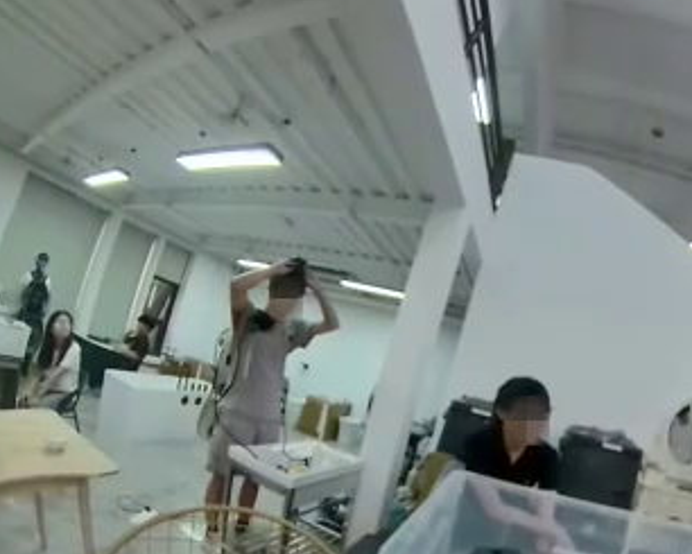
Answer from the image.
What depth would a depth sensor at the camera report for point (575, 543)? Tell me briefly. Point (575, 543) sits 0.39 m from the camera.
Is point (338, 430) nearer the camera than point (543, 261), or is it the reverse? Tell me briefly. From the camera's viewpoint, the closer of point (338, 430) and point (543, 261) is point (543, 261).
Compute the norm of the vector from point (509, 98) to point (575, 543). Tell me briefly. The straight-line distance between point (509, 98) and point (575, 543) is 6.07 m.
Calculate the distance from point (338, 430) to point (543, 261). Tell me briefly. A straight line from point (338, 430) to point (543, 261) would be 4.13 m long.
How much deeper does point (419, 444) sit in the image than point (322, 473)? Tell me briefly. Compared with point (322, 473), point (419, 444) is farther from the lens by 1.93 m.
